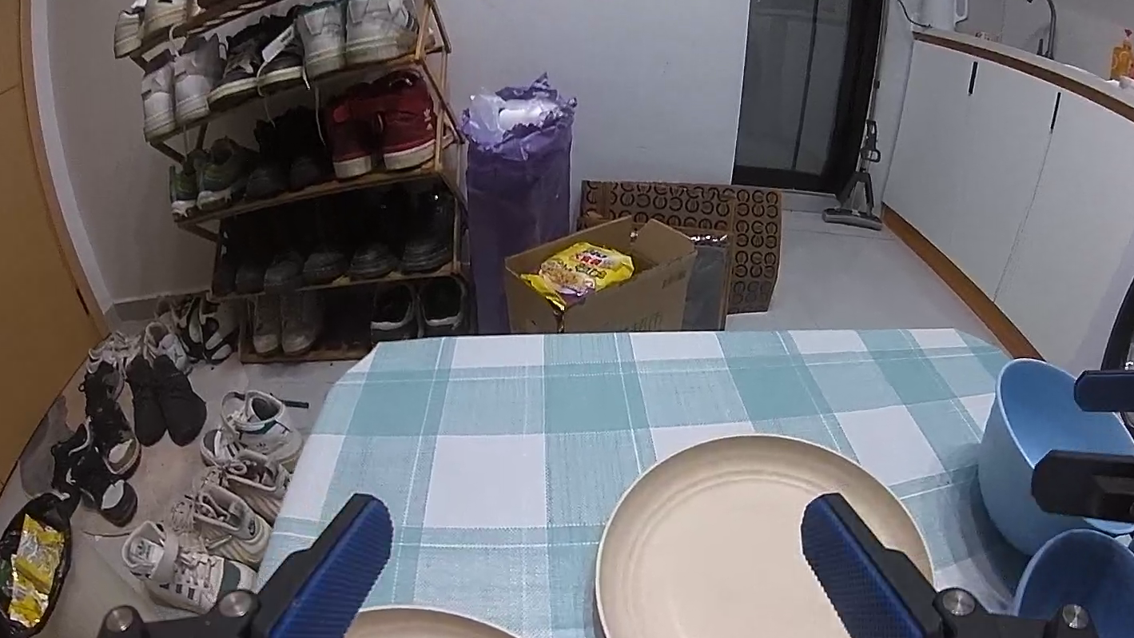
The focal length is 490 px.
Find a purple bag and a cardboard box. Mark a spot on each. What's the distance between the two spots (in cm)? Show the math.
Purple bag: pixel (522, 208), depth ≈ 80.1 cm
Cardboard box: pixel (602, 288), depth ≈ 78.6 cm
Gap in the image plane ≈ 19.5 cm
Depth gap = 80.1 - 78.6 = 1.5 cm
Total distance = √(gap in the image plane² + depth gap²) = √(19.5² + 1.5²) = 19.6 cm
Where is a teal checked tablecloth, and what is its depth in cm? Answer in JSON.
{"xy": [522, 432], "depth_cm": 33.9}
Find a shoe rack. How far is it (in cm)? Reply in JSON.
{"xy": [298, 128], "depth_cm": 78.6}
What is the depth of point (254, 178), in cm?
74.0
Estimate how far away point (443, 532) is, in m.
0.273
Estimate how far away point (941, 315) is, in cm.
130.2
